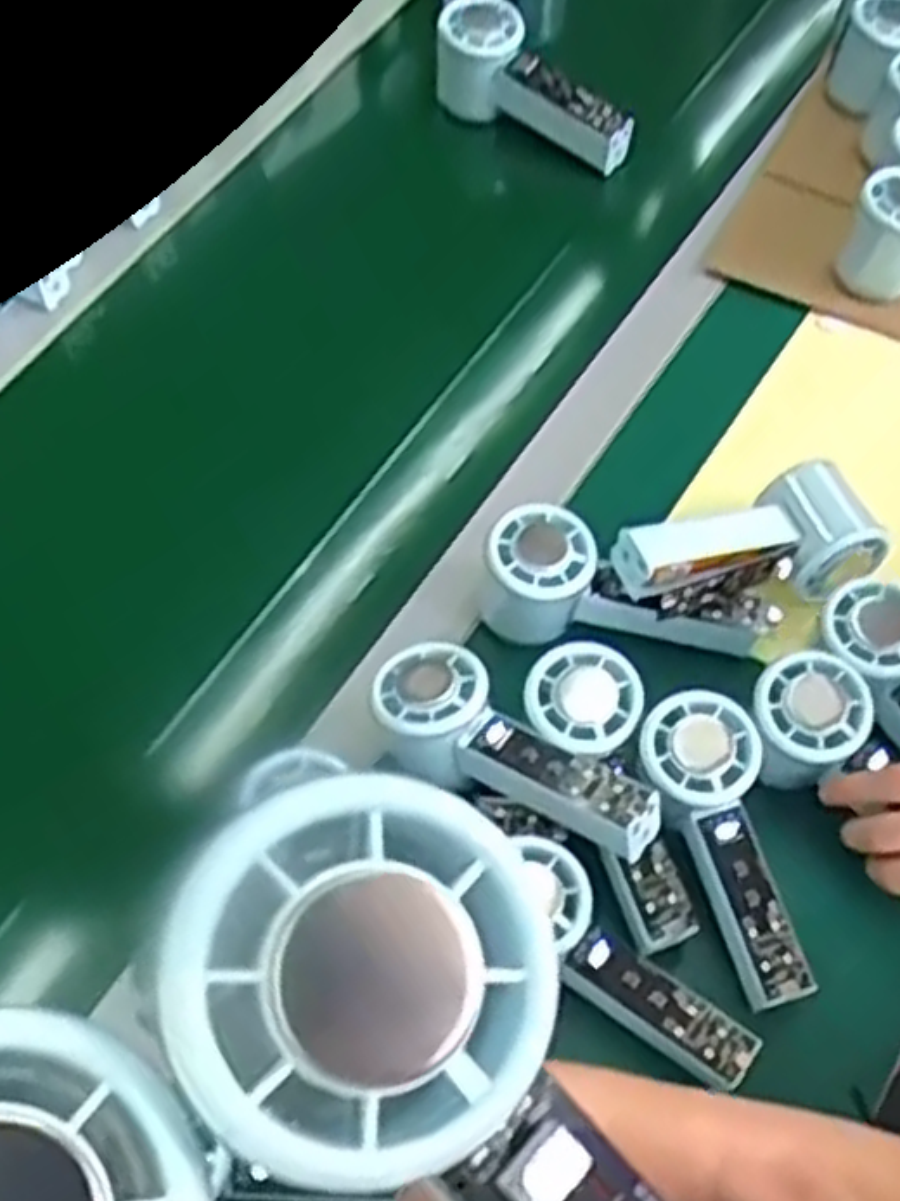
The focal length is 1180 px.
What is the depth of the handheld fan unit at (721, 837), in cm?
57.3
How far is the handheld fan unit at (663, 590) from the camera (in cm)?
63.7
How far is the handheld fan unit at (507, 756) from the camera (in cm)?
57.6
